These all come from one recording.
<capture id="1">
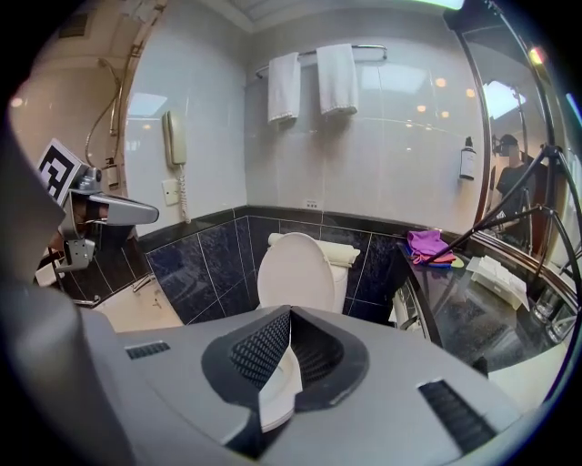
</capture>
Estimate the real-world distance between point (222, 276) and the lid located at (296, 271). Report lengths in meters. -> 0.45
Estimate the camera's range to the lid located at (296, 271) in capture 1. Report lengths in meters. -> 0.54
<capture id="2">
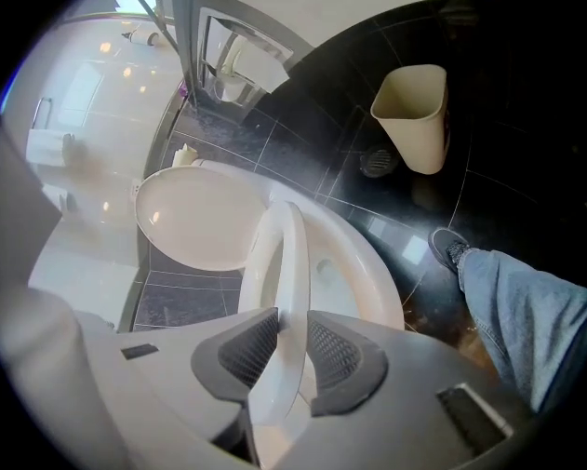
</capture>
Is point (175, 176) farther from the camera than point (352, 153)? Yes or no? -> No.
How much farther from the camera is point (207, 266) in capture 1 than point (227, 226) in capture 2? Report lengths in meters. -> 0.17
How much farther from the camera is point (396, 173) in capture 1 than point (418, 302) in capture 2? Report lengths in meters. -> 0.07
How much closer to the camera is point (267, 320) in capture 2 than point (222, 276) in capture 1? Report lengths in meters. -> 0.62
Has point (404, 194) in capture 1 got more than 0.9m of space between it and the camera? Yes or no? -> No.
